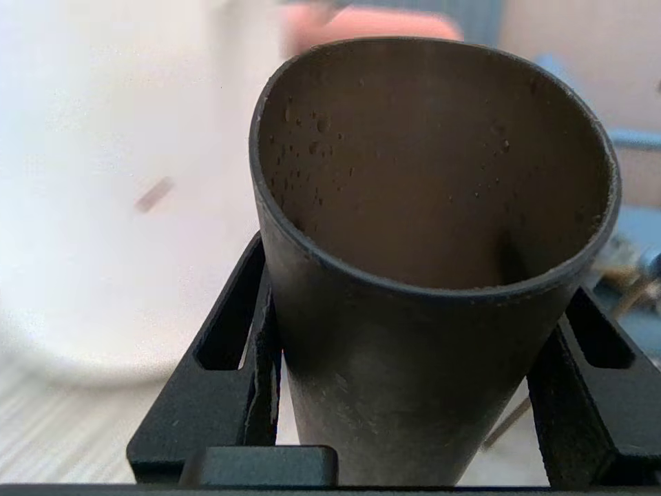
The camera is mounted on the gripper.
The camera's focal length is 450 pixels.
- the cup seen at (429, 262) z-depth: 150 millimeters
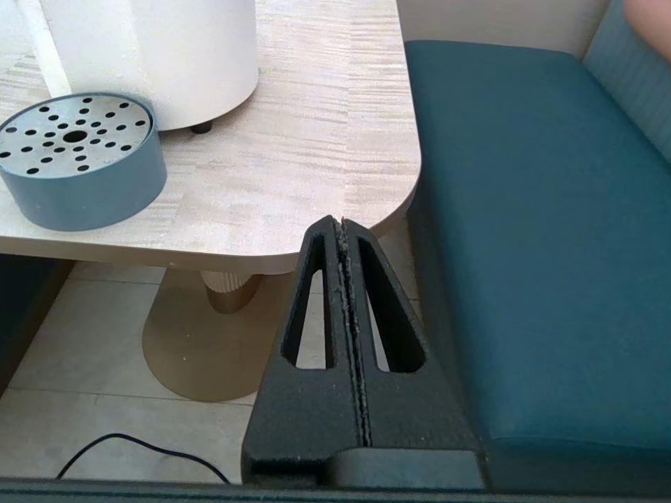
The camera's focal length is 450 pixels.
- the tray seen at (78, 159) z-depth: 311 millimeters
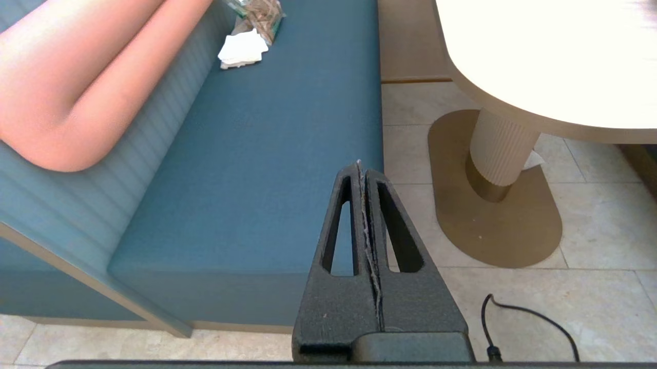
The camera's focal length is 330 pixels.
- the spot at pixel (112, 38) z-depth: 631 millimeters
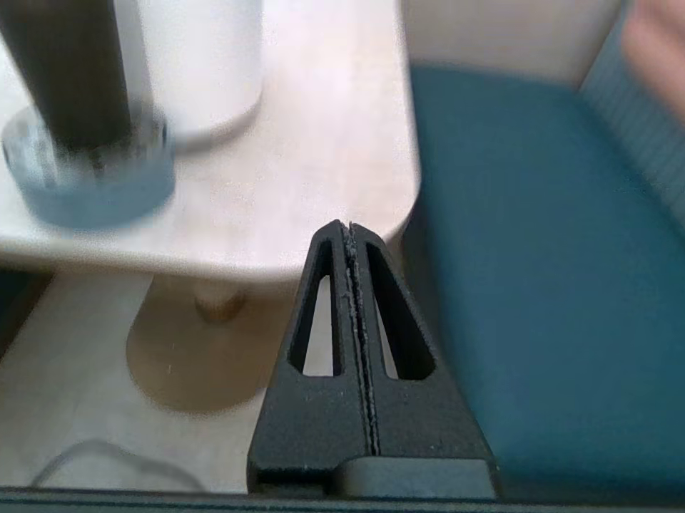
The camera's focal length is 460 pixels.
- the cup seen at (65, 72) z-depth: 283 millimeters
